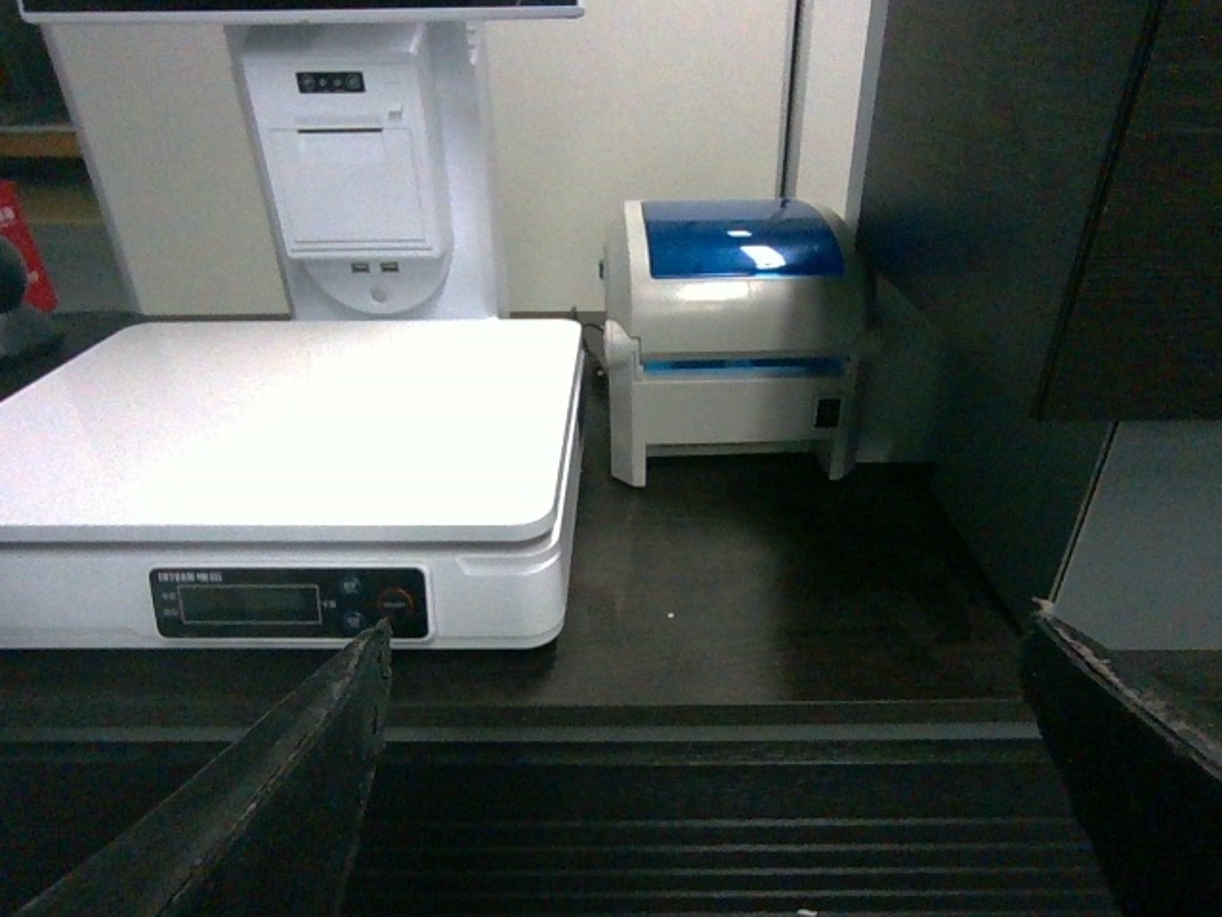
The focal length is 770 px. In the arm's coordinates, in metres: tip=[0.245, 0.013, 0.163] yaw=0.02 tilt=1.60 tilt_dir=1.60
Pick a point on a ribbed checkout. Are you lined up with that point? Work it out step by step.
Ribbed checkout: at (766, 574)
Where the gripper would land if it went straight down: below the image
Gap right in the image ≈ 0.070 m
Gap up in the image ≈ 0.296 m
Image right, in the arm's axes = (cos(yaw), sin(yaw)) = (cos(0.02), sin(0.02)) = (1.000, 0.020)
Image up, in the arm's axes = (-sin(yaw), cos(yaw)) = (-0.020, 1.000)
Move = gap right * image right + gap up * image up = 0.070 * (1.000, 0.020) + 0.296 * (-0.020, 1.000) = (0.064, 0.297) m
Goal = tip + move = (0.245, 0.013) + (0.064, 0.297) = (0.309, 0.310) m
Distance to move = sqrt(0.064^2 + 0.297^2) = 0.304 m
Lined up (within 0.02 m)? 0.304 >= 0.02, so no
